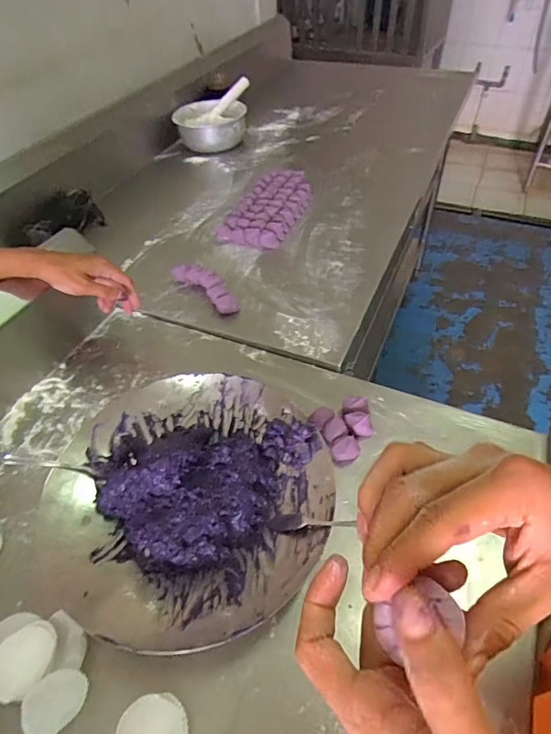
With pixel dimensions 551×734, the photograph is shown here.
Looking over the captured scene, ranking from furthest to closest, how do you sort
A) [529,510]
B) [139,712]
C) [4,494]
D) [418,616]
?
1. [4,494]
2. [139,712]
3. [529,510]
4. [418,616]

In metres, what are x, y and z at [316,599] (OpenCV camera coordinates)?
(0.020, 0.112, 0.220)

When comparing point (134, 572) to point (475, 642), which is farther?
point (134, 572)

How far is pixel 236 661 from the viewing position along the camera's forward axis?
0.44 metres

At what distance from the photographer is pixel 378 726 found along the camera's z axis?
173 millimetres

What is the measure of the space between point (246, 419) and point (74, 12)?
5.209 feet

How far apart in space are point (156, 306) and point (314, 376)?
309 millimetres

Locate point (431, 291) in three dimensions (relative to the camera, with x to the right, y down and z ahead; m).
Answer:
(0.797, -0.387, 2.330)

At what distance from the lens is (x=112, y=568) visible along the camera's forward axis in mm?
474

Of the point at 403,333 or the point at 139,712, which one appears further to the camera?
the point at 403,333

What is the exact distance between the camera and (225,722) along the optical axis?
0.40 metres

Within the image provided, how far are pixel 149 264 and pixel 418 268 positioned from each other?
1822 mm

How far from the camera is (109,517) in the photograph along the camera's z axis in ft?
1.70

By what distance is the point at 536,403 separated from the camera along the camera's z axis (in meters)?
1.77

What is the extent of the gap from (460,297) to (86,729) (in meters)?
2.32

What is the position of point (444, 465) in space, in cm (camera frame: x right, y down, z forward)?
(8.3, 4.8, 22.3)

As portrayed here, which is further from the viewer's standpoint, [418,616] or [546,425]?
[546,425]

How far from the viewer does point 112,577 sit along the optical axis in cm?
46.5

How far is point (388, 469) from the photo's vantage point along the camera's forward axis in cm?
23.5

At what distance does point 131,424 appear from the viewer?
582 millimetres

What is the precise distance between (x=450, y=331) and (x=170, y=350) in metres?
1.72

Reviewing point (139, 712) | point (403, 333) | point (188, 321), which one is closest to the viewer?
point (139, 712)

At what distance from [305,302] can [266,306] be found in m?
0.07
